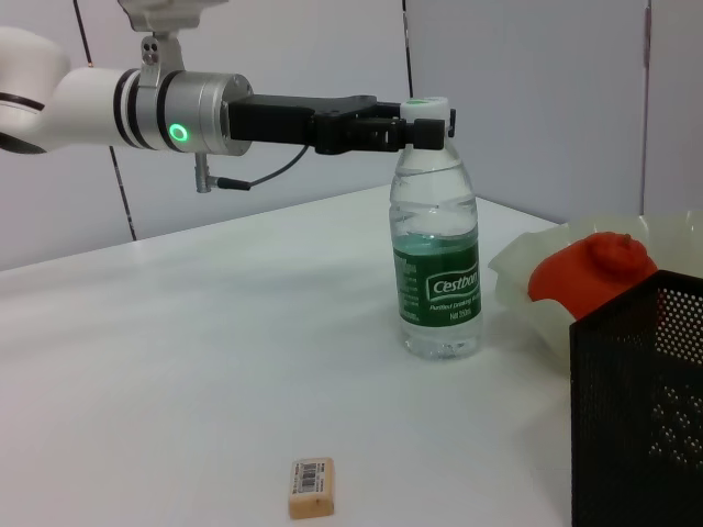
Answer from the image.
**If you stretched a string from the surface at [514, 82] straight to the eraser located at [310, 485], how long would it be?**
537 mm

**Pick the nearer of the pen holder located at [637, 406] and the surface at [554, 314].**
The pen holder located at [637, 406]

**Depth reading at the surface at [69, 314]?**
638 mm

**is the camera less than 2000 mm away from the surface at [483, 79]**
Yes

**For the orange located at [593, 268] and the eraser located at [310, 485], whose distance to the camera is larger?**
The orange

